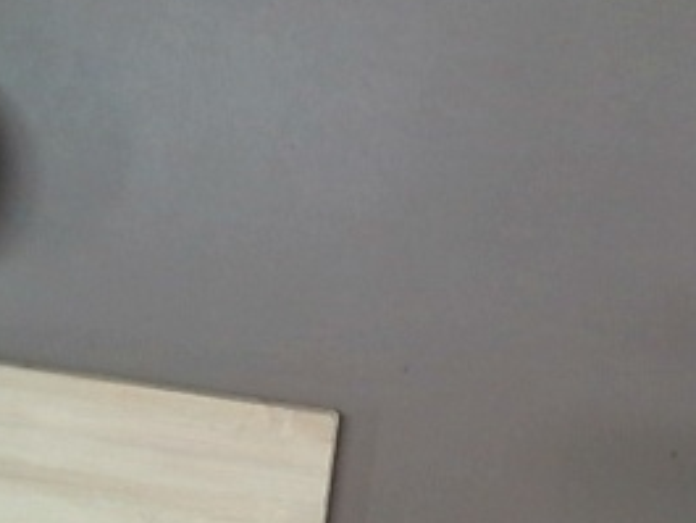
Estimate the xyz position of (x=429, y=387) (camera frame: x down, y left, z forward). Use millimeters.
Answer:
(75, -50, 605)

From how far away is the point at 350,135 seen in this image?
0.60m

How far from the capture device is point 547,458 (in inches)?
23.51

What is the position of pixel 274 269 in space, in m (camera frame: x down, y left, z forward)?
(0.005, 0.041, 0.614)

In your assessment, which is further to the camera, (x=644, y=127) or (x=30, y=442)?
(x=30, y=442)

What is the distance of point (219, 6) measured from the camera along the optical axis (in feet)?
2.00

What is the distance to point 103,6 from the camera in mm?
621

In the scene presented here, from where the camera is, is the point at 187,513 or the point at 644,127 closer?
the point at 644,127

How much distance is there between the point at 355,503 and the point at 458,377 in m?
0.10

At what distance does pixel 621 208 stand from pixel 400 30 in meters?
0.17

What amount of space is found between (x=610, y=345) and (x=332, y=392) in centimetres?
16.8

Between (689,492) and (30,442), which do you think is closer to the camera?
(689,492)

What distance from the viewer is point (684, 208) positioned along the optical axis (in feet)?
1.89

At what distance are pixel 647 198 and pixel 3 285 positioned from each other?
385mm

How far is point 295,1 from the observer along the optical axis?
1.979ft

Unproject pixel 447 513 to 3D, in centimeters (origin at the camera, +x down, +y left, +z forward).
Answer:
(15.1, -6.1, 60.8)

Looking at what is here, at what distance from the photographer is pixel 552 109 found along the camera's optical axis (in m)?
0.58

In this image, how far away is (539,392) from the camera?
59.6 centimetres

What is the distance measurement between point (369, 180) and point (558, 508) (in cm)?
22.6

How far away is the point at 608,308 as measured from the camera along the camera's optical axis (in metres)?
0.59

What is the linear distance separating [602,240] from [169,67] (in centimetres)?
27.3
